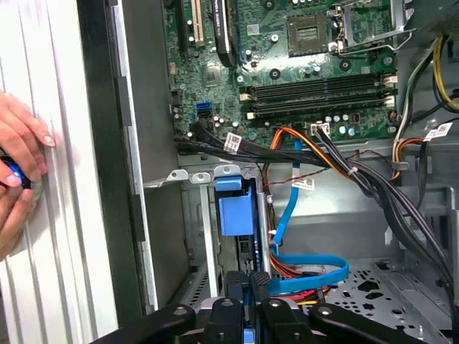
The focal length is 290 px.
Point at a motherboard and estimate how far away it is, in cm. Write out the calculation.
Location: (259, 66)
Edge pixels: (169, 73), (394, 73)
Size in pixels = 394 - 169 = 225 px
True size ≈ 24.3 cm
Depth = focal length × true size / size in pixels = 290 × 24.3 / 225 = 31.3 cm
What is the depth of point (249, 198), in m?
0.189
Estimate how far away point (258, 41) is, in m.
0.315
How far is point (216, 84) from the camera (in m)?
0.324
